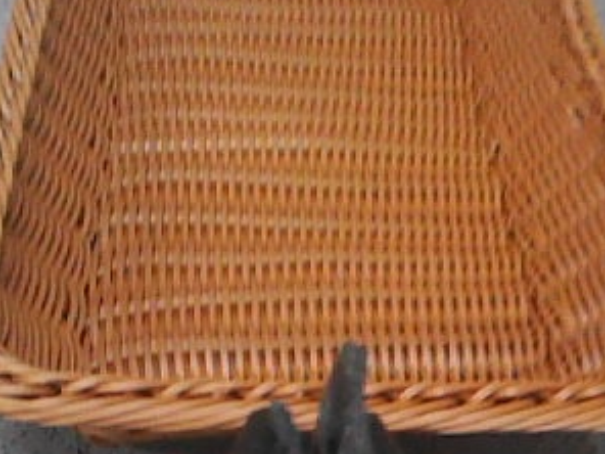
> How far away from the viewer does the surface at (589, 399) sit? Report lengths in cm. A rough figure will do.
29 cm
> am i right that the surface at (278, 414) is further from camera than the surface at (240, 318)
No
> The surface at (213, 133) vs the surface at (109, 299), which is nearer the lens?
The surface at (109, 299)
> How far away from the viewer does the surface at (62, 9) sit? Report lengths in cm. A rough figure will do.
43 cm
